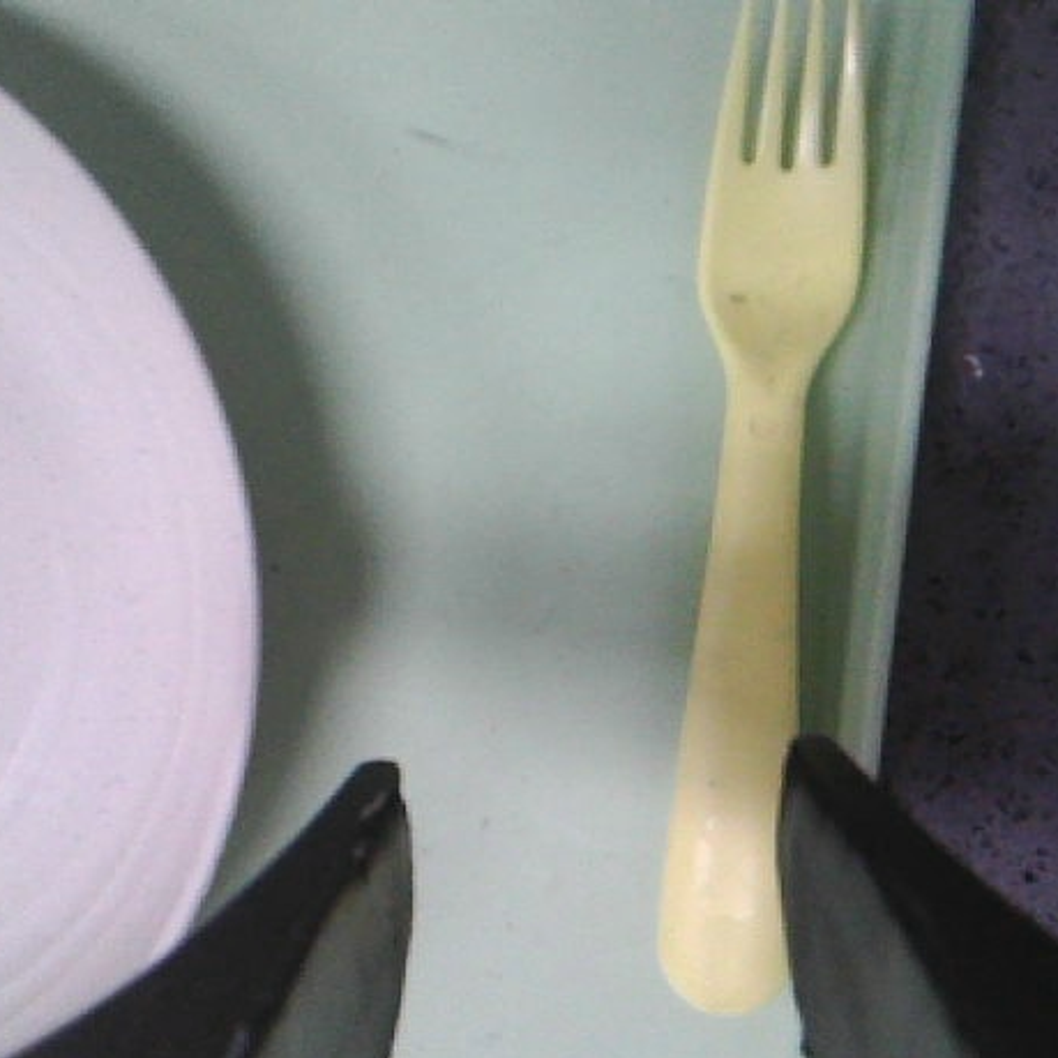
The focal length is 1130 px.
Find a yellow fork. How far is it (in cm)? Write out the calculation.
Location: (787, 201)
Edge pixels: (702, 1008), (796, 100)
Size in pixels = √((796 − 702)² + (1008 − 100)²) = 913 px
Physical size ≈ 14.8 cm
Distance from the camera = focal length × physical size / size in pixels = 1130 × 14.8 / 913 = 18.3 cm
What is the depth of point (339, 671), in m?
0.193
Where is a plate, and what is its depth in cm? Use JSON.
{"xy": [58, 582], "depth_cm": 19.2}
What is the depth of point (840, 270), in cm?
18.0
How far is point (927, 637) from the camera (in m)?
0.187
